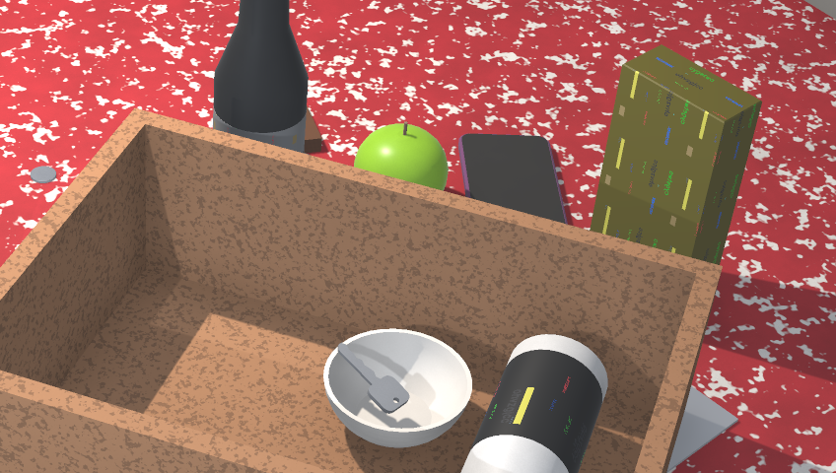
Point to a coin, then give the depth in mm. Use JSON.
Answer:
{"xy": [43, 174], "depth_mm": 1224}

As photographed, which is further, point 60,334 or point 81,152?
point 81,152

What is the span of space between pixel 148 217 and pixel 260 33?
0.496 ft

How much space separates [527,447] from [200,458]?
19.7 centimetres

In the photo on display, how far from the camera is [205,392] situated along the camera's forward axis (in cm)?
106.3

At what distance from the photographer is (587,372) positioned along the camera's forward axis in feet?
3.37

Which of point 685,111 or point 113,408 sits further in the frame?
point 685,111

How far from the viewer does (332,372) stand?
1048mm

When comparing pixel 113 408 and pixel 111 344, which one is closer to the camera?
pixel 113 408

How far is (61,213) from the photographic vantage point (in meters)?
1.00

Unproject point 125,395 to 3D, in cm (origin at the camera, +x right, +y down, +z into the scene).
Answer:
(-17.9, 9.8, 105.5)

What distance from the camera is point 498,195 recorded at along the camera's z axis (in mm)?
1241

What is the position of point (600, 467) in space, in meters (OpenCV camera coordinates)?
(0.111, 0.140, 1.044)

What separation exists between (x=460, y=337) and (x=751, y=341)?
205mm

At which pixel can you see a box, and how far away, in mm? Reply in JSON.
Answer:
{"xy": [674, 156], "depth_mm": 1089}

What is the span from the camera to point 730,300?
1.19m

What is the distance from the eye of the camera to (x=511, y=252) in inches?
41.21

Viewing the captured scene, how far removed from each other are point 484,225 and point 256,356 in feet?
0.57

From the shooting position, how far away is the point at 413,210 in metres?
1.05
